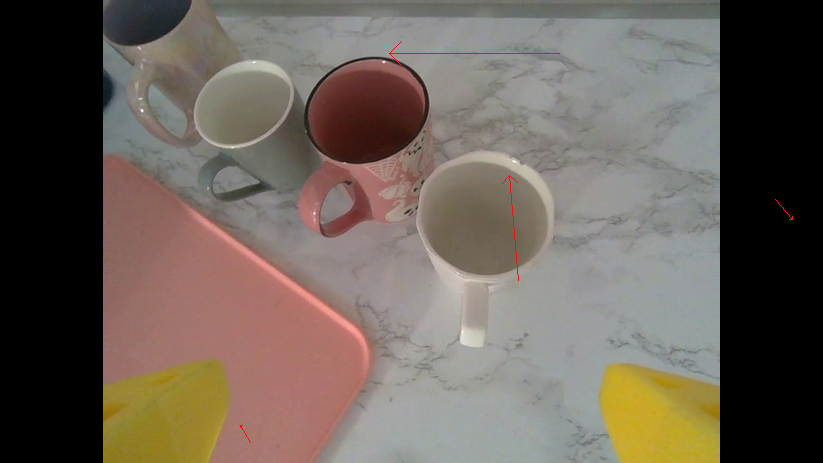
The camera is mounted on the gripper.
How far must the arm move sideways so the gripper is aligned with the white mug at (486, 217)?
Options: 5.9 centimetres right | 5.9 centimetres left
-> 5.9 centimetres right
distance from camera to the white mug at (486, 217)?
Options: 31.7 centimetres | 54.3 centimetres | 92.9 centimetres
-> 31.7 centimetres
